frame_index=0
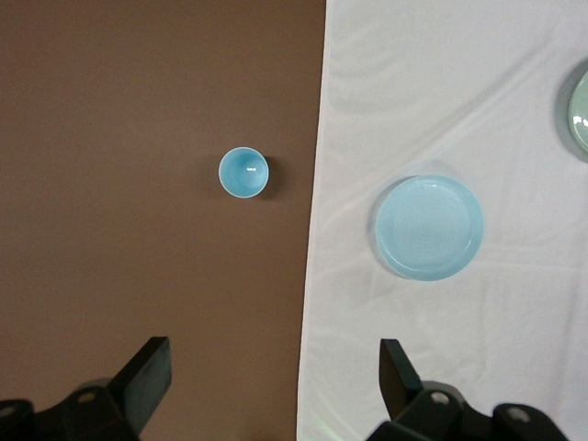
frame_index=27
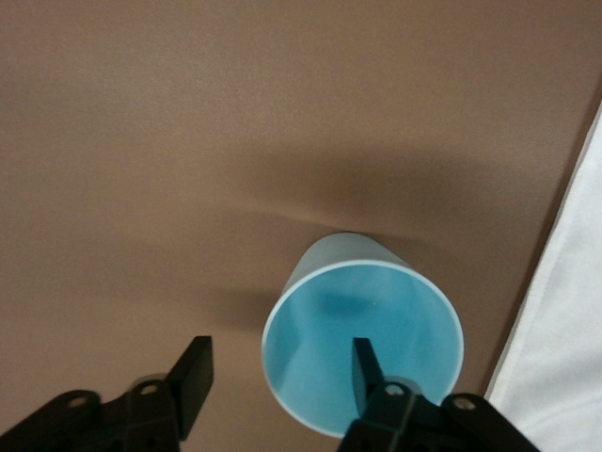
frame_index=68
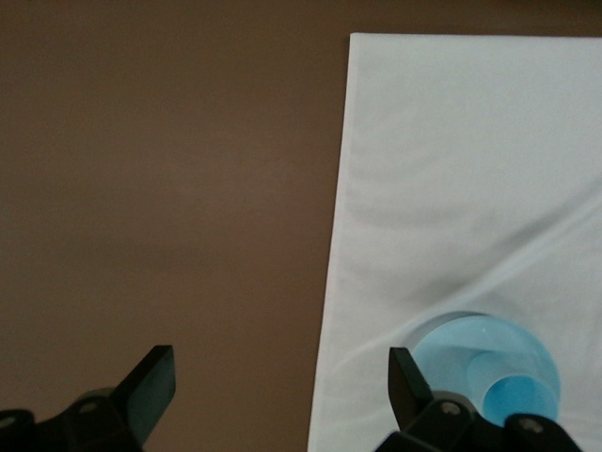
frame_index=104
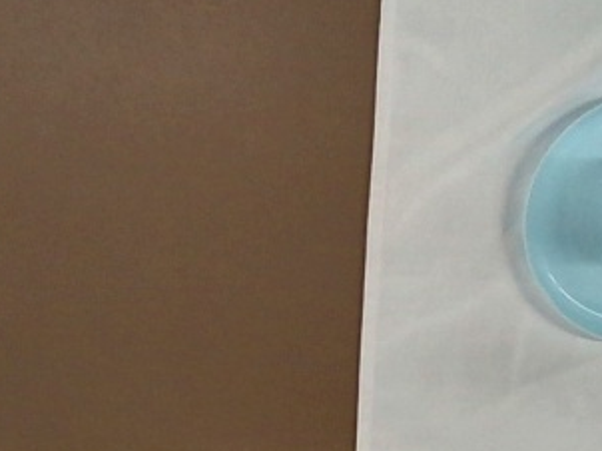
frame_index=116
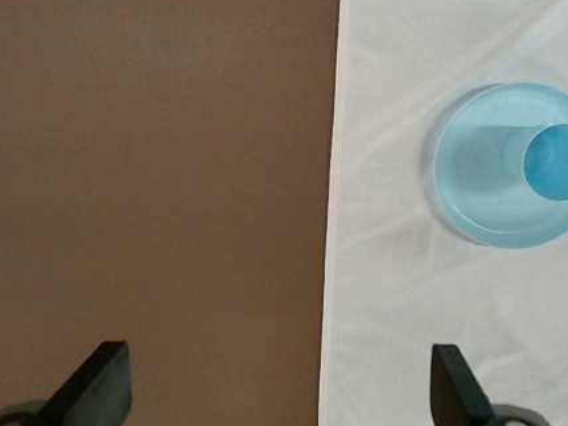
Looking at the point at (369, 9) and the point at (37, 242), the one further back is the point at (37, 242).
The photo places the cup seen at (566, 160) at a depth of 50.1 centimeters.
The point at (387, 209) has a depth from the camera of 57.9 centimeters.
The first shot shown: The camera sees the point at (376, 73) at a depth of 59.2 centimeters.
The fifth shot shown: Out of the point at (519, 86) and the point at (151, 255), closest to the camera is the point at (519, 86).
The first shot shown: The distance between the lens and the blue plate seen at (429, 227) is 61.6 centimeters.
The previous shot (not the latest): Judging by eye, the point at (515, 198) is 56.8 centimeters from the camera.
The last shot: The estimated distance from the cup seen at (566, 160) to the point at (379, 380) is 33.5 centimeters.
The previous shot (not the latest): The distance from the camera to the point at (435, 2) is 55.7 centimeters.
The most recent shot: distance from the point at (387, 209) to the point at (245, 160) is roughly 17.1 centimeters
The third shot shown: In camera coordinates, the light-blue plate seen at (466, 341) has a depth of 45.8 centimeters.
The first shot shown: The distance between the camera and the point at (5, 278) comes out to 66.0 centimeters.
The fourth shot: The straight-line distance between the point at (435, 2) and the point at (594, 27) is 11.4 centimeters.
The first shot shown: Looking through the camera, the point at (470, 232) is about 61.4 centimeters away.
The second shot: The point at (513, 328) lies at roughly 22.5 centimeters from the camera.
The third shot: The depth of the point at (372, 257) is 47.0 centimeters.
